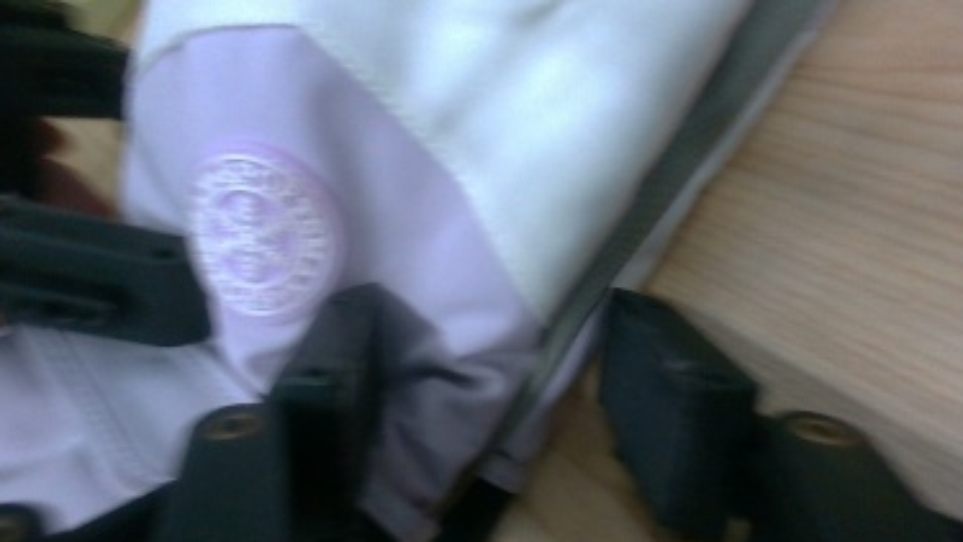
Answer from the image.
Let me know the depth of the round embroidered badge.
A: 14cm
B: 6cm
C: 9cm
C: 9cm

